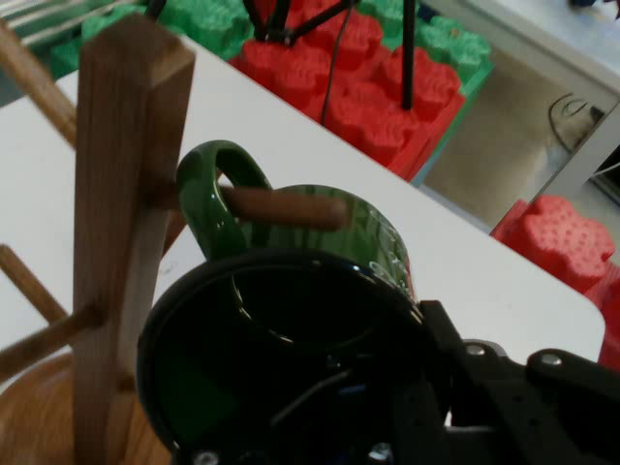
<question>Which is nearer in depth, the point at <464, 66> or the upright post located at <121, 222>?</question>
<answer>upright post located at <121, 222></answer>
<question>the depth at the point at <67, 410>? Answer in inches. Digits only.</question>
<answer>15.0</answer>
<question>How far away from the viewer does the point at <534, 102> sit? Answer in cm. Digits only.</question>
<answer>207.9</answer>
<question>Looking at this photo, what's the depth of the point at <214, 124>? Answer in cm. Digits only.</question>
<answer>62.9</answer>
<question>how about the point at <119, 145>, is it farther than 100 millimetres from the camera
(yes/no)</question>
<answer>Yes</answer>
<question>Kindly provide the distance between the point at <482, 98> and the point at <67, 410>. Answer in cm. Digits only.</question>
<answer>185.6</answer>
